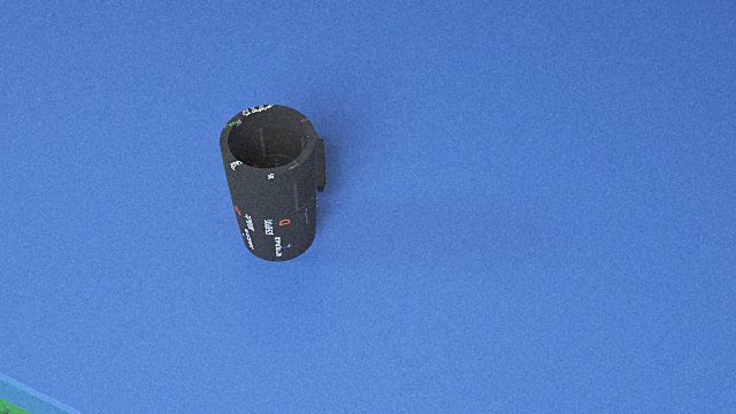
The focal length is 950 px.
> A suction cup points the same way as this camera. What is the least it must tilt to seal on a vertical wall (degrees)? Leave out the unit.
51
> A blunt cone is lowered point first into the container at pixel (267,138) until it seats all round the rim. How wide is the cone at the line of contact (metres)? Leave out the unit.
0.036
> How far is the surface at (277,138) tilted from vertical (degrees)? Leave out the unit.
1
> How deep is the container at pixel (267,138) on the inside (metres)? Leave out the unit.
0.067
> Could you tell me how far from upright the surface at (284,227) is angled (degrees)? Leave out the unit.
3
